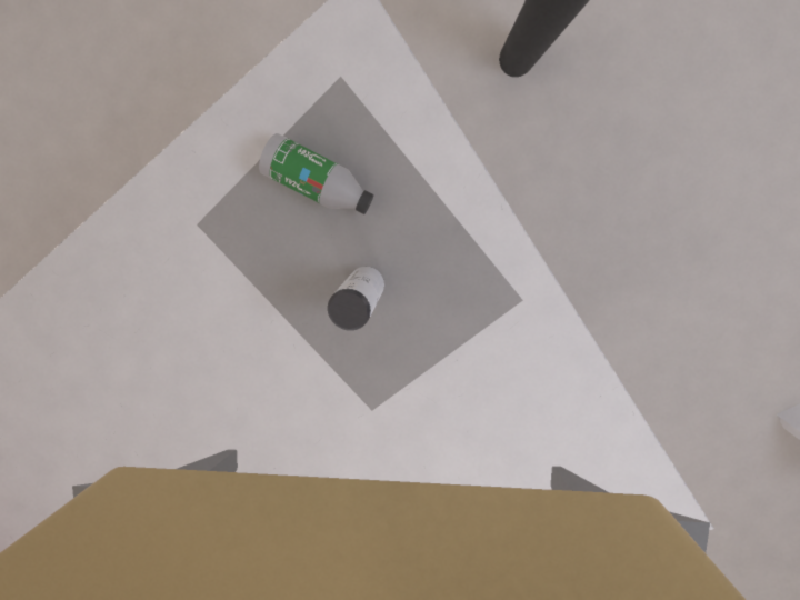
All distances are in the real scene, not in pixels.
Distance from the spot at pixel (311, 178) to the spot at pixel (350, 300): 17 cm
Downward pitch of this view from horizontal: 73 deg
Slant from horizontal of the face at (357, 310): 0 deg
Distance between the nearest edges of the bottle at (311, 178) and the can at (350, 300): 8 cm
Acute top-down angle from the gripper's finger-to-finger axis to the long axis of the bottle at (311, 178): 26 deg
